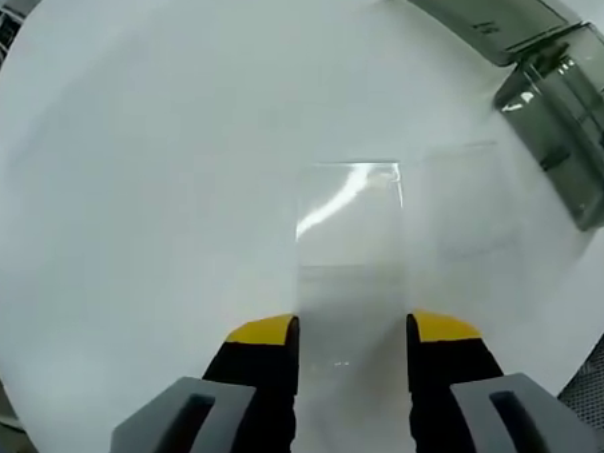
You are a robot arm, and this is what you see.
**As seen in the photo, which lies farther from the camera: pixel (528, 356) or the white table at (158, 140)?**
the white table at (158, 140)

